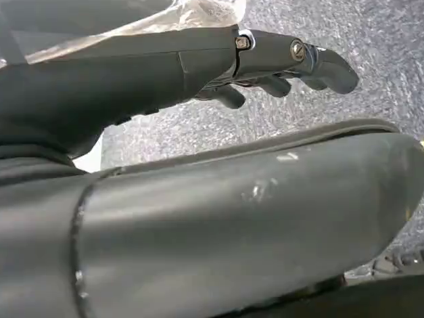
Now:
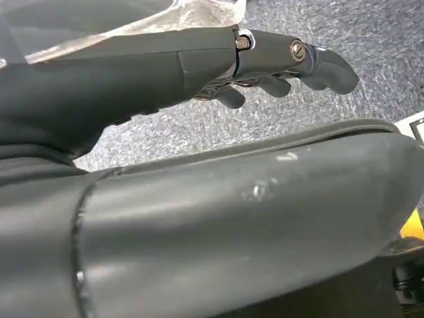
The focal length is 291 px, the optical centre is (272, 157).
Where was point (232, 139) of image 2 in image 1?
[276, 130]
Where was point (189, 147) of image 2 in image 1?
[234, 140]
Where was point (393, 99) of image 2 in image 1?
out of view
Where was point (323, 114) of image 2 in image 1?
[374, 102]
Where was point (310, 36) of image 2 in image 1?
[358, 19]
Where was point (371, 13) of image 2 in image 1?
out of view
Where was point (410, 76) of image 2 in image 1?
out of view
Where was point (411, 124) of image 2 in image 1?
out of view
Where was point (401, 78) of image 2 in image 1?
out of view
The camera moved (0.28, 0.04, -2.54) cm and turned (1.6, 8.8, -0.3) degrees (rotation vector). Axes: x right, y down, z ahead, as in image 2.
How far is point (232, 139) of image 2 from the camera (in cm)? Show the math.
Same point in image 1: (276, 130)
Lens distortion: small
Corrected for the turn = (276, 130) rotated by (-1.6, -8.8, 0.3) degrees = (231, 138)
Parallax in x = 231 - 232 = -1 px, too small to triangulate
Depth by eye ≈ 85.5 cm
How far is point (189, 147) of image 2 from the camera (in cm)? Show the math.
Same point in image 1: (234, 140)
Lens distortion: small
Corrected for the turn = (234, 140) rotated by (-1.6, -8.8, 0.3) degrees = (187, 147)
Parallax in x = 187 - 189 = -2 px, too small to triangulate
Depth by eye ≈ 91.6 cm
